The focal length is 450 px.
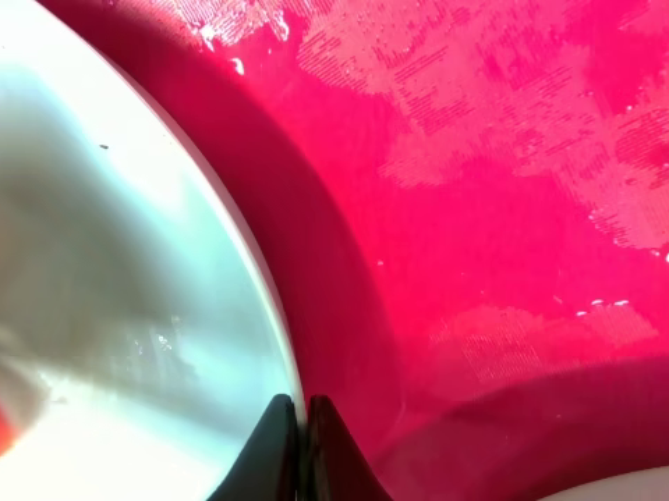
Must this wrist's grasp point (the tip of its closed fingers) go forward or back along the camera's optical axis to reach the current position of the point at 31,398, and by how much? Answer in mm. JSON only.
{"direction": "forward", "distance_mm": 21}

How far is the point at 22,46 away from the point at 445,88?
0.078m

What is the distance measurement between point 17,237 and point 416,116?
0.090 m

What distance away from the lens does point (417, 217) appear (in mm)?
84

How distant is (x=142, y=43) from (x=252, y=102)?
24 mm

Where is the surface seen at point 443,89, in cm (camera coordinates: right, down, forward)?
(1.8, -2.6, 7.5)

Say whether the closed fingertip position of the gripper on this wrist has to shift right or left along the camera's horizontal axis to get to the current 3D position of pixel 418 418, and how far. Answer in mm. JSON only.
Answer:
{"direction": "right", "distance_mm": 25}

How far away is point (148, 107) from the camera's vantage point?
0.269 ft

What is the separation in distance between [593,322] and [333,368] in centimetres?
5.1

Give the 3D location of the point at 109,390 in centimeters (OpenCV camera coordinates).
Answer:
(-5.7, 3.5, 11.0)

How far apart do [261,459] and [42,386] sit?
0.082m

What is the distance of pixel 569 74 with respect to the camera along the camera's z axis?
7.1cm

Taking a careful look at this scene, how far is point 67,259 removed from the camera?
0.318 feet

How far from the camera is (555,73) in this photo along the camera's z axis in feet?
0.234

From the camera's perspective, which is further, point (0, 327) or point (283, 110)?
point (0, 327)

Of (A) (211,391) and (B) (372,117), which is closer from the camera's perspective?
(B) (372,117)

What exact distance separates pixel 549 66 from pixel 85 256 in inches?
3.78

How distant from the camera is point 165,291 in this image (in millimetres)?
95

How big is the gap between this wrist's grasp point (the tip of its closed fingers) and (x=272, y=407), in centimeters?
1.3

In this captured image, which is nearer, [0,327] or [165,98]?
[165,98]

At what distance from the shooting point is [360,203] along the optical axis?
85 millimetres

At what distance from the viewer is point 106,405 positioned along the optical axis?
0.111 metres

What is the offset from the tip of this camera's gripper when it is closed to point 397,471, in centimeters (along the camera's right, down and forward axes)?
(2.2, 1.7, 1.2)

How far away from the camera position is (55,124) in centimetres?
8.5

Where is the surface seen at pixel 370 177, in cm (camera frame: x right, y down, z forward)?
(0.6, -1.3, 8.3)
